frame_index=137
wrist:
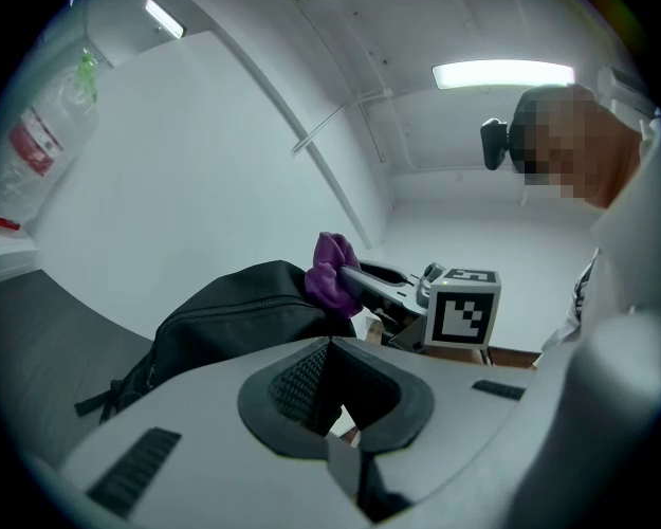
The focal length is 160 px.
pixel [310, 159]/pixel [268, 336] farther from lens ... Pixel [310, 159]
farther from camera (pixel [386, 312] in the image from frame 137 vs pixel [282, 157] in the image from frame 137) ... Pixel [282, 157] in the image from frame 137
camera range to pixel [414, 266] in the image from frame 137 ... 1.571 m
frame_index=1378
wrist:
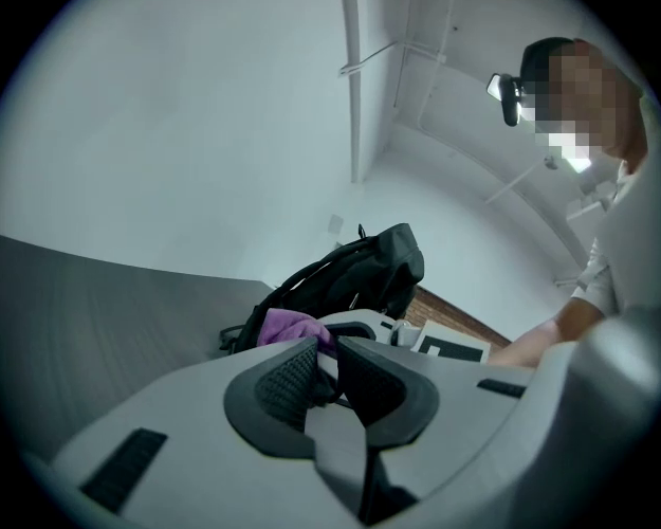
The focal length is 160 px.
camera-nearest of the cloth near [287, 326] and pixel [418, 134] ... The cloth near [287, 326]
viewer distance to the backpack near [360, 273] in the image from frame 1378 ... 0.288 m
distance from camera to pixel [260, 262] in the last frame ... 0.943 m
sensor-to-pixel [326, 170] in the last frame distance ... 1.087 m
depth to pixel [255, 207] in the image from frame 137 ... 0.753 m
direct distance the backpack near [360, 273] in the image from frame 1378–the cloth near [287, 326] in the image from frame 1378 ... 0.165 m
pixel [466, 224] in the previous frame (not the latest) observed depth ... 1.453 m
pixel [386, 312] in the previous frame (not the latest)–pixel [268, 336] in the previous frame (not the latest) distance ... 0.132 m
